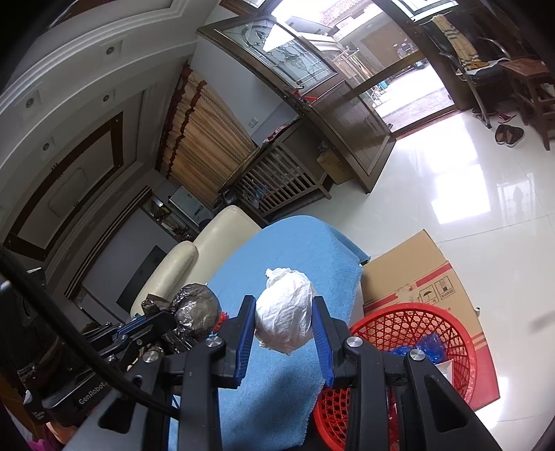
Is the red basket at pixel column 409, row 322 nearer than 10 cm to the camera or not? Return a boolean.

false

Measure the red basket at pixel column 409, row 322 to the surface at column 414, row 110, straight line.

roughly 285 cm

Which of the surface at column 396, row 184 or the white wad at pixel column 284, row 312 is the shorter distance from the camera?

the white wad at pixel column 284, row 312

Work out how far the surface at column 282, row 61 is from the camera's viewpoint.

roughly 130 cm

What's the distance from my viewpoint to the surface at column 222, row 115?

roughly 260 cm

